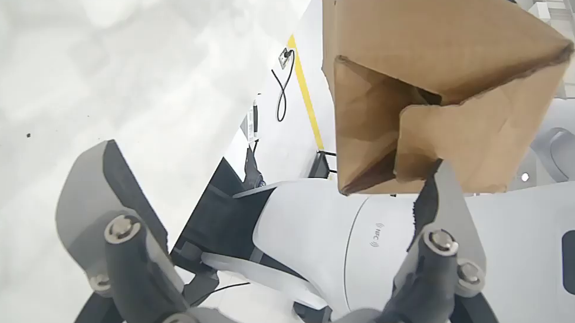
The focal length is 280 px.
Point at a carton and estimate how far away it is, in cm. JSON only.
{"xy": [445, 68], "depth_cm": 10.0}
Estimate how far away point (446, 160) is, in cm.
12.2
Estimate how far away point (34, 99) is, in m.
0.201
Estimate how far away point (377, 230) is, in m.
0.425
